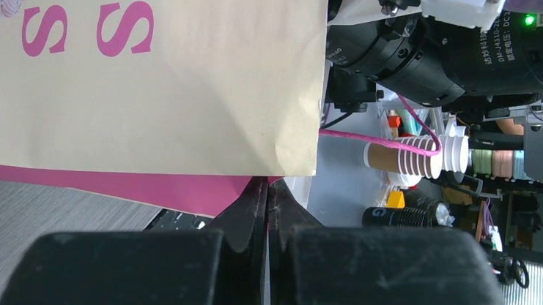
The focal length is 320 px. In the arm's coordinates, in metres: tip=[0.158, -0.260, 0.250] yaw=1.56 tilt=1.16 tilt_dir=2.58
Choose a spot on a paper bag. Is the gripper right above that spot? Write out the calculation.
Paper bag: at (147, 74)
Spot straight below the gripper: (77, 161)
Gap right in the image: about -0.048 m (measured in the arm's xy plane; from this camera angle, the point appears right of the landing spot)
Gap up in the image: about 0.043 m
Image right, in the arm's axes = (cos(yaw), sin(yaw)) = (cos(1.56), sin(1.56)) = (0.011, 1.000)
Image up, in the arm's axes = (-sin(yaw), cos(yaw)) = (-1.000, 0.011)
Move = gap right * image right + gap up * image up = -0.048 * (0.011, 1.000) + 0.043 * (-1.000, 0.011) = (-0.044, -0.048) m
Goal = tip + move = (0.158, -0.260) + (-0.044, -0.048) = (0.114, -0.308) m
Distance to move = sqrt((-0.044)^2 + (-0.048)^2) = 0.065 m
Lined up (within 0.02 m)? 0.065 >= 0.02, so no
